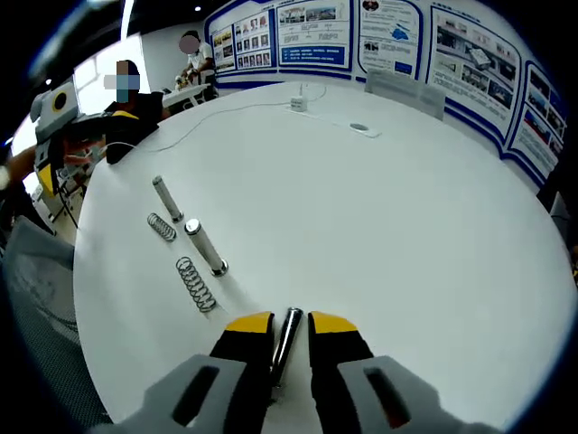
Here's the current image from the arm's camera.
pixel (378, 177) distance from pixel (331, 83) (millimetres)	2353
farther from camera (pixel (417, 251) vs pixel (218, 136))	pixel (218, 136)
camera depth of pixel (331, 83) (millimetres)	1855
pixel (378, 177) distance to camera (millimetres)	234
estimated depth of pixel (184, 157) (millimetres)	295
